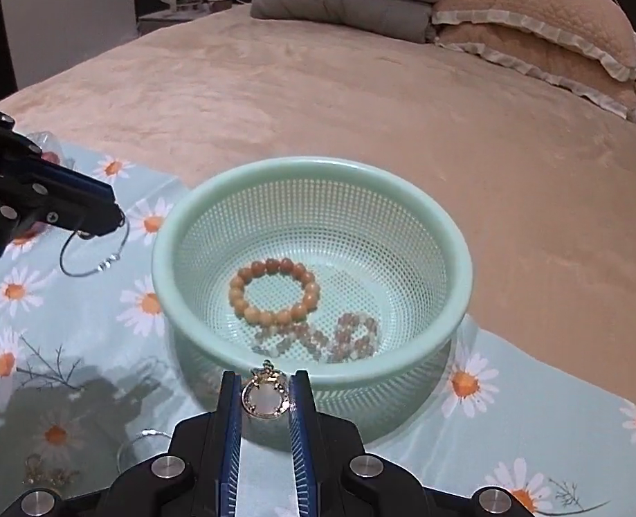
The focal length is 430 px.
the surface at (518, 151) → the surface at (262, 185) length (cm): 45.7
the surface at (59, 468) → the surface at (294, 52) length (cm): 90.6
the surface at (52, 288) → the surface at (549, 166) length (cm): 66.7
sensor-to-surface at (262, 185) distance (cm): 34.4
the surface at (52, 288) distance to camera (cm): 31.0
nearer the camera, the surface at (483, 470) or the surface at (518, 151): surface at (483, 470)
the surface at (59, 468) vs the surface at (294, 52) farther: surface at (294, 52)
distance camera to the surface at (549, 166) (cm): 58.1
